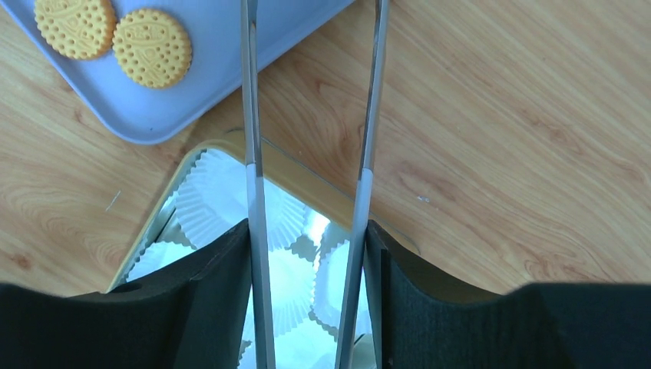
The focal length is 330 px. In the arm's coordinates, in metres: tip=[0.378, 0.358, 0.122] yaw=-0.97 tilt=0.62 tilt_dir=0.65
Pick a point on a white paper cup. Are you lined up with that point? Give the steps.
White paper cup: at (331, 273)
Where the gripper would land, going straight down: (316, 191)
Offset right in the image ~ 0.010 m
Offset up in the image ~ -0.066 m
Image right, in the arm's axes = (cos(yaw), sin(yaw)) = (cos(-0.97), sin(-0.97)) = (0.565, -0.825)
Image up, in the arm's axes = (-sin(yaw), cos(yaw)) = (0.825, 0.565)
Move = offset right * image right + offset up * image up = 0.010 * (0.565, -0.825) + (-0.066) * (0.825, 0.565) = (-0.049, -0.046) m
New position = tip + move = (0.378, 0.358) + (-0.049, -0.046) = (0.329, 0.312) m
Distance to move = sqrt((-0.049)**2 + (-0.046)**2) = 0.067 m
Lined up (within 0.02 m)? 0.067 >= 0.02, so no
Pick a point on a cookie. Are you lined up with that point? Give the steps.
Cookie: at (152, 48)
Where the gripper would land, going straight down: (316, 191)
Offset right in the image ~ -0.105 m
Offset up in the image ~ 0.088 m
Image right, in the arm's axes = (cos(yaw), sin(yaw)) = (cos(-0.97), sin(-0.97)) = (0.565, -0.825)
Image up, in the arm's axes = (-sin(yaw), cos(yaw)) = (0.825, 0.565)
Move = offset right * image right + offset up * image up = -0.105 * (0.565, -0.825) + 0.088 * (0.825, 0.565) = (0.013, 0.136) m
New position = tip + move = (0.378, 0.358) + (0.013, 0.136) = (0.391, 0.494) m
Distance to move = sqrt(0.013**2 + 0.136**2) = 0.137 m
Lined up (within 0.02 m)? 0.137 >= 0.02, so no
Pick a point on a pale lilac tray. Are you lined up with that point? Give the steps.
Pale lilac tray: at (143, 113)
Where the gripper would land, going straight down: (316, 191)
Offset right in the image ~ -0.122 m
Offset up in the image ~ 0.046 m
Image right, in the arm's axes = (cos(yaw), sin(yaw)) = (cos(-0.97), sin(-0.97)) = (0.565, -0.825)
Image up, in the arm's axes = (-sin(yaw), cos(yaw)) = (0.825, 0.565)
Move = offset right * image right + offset up * image up = -0.122 * (0.565, -0.825) + 0.046 * (0.825, 0.565) = (-0.031, 0.127) m
New position = tip + move = (0.378, 0.358) + (-0.031, 0.127) = (0.347, 0.485) m
Distance to move = sqrt((-0.031)**2 + 0.127**2) = 0.131 m
Lined up (within 0.02 m)? 0.131 >= 0.02, so no
